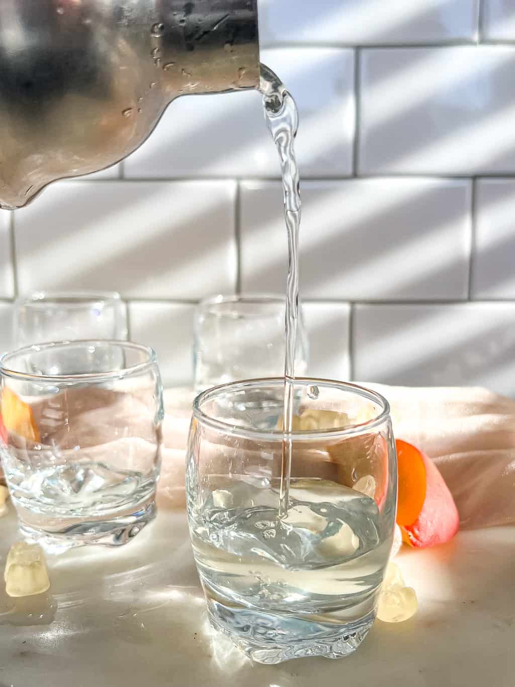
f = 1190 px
What's the range from the camera to the surface at (390,205)? 709 mm, roughly.
At what distance from the camera does the white tile at (362,238) appear? Around 715 mm.
The clear drinking glass at (318,527) is how far from the camera? About 425 mm from the camera.
Compare the surface at (96,455) with the surface at (475,263): which one is closer to the camera? The surface at (96,455) is closer.
